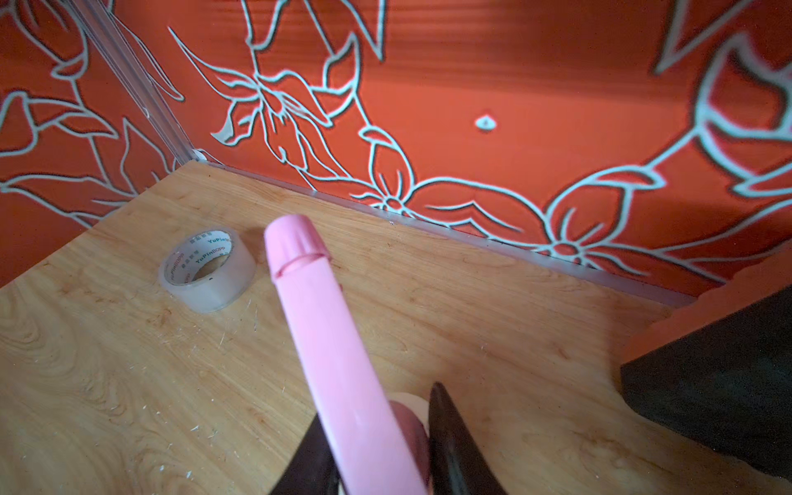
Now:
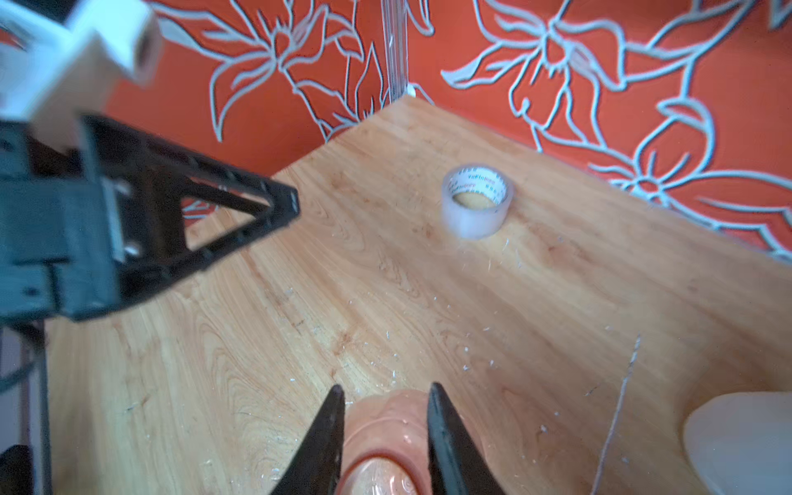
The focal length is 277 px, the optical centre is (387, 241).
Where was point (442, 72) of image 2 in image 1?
[211, 133]
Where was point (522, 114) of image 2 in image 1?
[286, 160]
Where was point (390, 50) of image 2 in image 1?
[152, 121]
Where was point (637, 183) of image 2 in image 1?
[387, 203]
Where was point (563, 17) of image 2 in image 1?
[260, 71]
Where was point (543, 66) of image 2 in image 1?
[273, 115]
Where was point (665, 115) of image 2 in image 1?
[368, 142]
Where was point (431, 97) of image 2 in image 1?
[218, 159]
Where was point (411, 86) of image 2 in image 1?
[197, 150]
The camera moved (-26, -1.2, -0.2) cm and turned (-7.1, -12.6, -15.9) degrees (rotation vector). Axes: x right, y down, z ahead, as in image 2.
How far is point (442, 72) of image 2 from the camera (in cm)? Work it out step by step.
Match in image 1: (211, 133)
Lens distortion: small, but non-square pixels can throw off triangulation
Depth by eye ~ 56.2 cm
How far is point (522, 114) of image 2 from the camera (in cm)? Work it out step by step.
Match in image 1: (286, 160)
Lens distortion: small, but non-square pixels can throw off triangulation
Depth by eye ~ 48.6 cm
